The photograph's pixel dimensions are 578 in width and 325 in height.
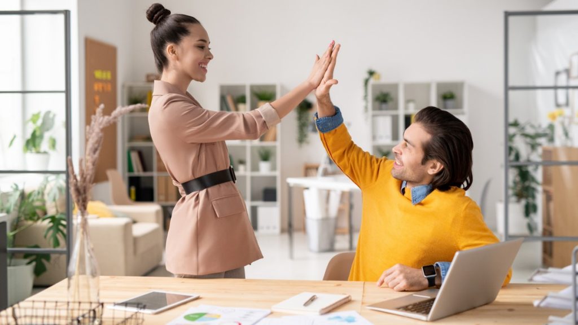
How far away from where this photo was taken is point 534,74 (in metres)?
5.27

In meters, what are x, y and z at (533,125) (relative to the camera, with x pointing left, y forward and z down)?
(-1.94, 4.75, -0.29)

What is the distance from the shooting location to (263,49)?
7.63m

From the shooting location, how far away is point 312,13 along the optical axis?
7590mm

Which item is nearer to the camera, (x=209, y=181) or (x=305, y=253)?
(x=209, y=181)

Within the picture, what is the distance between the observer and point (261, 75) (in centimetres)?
764

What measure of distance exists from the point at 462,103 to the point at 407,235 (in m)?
6.05

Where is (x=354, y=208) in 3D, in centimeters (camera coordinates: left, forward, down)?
(-84, 766, 59)

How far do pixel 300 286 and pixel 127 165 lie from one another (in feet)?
19.6

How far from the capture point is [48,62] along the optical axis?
4117mm

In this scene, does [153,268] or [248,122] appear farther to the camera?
[153,268]

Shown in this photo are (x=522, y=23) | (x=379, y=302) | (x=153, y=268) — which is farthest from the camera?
(x=153, y=268)

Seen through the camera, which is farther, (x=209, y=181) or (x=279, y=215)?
(x=279, y=215)

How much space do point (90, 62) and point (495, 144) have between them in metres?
4.88

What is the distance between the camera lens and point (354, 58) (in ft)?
24.7

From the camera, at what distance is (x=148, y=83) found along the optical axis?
7.21m

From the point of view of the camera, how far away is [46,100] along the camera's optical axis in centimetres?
367

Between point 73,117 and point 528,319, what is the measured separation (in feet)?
17.0

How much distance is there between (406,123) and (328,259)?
2365 mm

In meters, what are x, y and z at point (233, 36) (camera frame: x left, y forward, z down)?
(0.71, 7.64, -1.61)

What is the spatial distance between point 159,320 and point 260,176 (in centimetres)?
638

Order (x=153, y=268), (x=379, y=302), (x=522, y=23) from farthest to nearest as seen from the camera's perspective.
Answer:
(x=153, y=268), (x=522, y=23), (x=379, y=302)

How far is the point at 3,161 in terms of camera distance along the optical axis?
11.7ft
